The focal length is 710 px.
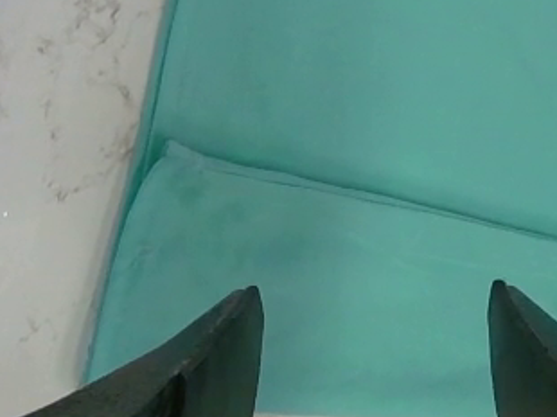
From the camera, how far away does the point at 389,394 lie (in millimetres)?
351

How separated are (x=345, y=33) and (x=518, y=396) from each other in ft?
0.806

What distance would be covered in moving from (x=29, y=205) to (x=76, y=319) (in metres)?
0.050

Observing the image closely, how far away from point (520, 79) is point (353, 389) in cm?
18.2

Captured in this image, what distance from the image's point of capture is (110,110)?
0.987 feet

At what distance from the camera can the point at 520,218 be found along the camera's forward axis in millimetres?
367

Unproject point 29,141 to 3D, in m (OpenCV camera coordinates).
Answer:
(-0.097, -0.026, 0.293)

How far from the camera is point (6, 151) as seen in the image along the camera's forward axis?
0.291 m

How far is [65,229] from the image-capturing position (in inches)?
11.80

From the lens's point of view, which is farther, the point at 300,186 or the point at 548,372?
the point at 300,186

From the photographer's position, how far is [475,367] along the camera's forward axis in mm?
366

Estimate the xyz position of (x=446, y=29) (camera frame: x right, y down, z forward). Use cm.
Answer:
(8.4, -9.0, 34.5)

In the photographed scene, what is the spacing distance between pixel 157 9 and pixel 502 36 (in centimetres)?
17.4

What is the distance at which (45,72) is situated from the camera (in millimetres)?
293

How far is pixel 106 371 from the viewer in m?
0.308

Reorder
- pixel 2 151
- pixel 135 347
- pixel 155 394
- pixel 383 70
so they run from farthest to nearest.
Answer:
pixel 383 70, pixel 135 347, pixel 2 151, pixel 155 394

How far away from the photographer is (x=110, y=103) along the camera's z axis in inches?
11.84

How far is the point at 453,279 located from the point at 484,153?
0.068 m

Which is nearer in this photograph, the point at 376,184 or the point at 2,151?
the point at 2,151

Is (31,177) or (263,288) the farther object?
(263,288)

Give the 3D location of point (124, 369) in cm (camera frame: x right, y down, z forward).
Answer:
(-2.1, 2.2, 10.0)

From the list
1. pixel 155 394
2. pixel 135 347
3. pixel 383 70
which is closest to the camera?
pixel 155 394

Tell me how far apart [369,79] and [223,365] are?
0.244 metres
